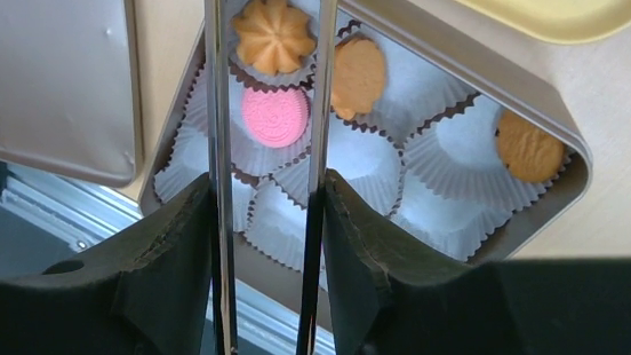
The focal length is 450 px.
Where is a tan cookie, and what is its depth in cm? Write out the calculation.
Pixel: (533, 154)
Endpoints: (496, 134), (558, 171)
Size in pixels = √((558 - 496)² + (171 - 134)²) = 72 px
Actual size ≈ 3.6 cm
Depth = focal length · actual size / size in pixels = 450 · 3.6 / 72 = 22.5 cm
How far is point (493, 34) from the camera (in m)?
0.227
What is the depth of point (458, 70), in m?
0.186
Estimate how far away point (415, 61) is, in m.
0.241
